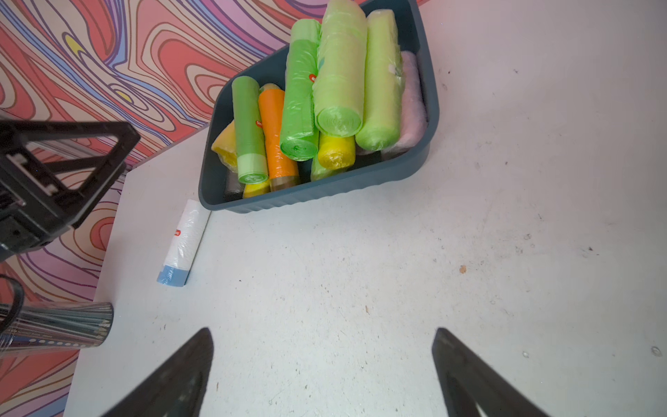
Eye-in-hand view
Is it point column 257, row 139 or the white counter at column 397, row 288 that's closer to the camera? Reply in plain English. the white counter at column 397, row 288
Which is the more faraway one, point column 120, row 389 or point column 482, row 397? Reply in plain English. The more distant is point column 120, row 389.
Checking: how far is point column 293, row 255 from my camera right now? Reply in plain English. That's 34.3 centimetres.
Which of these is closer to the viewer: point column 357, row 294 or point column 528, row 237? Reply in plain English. The closer one is point column 528, row 237.
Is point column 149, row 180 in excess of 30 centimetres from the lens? Yes
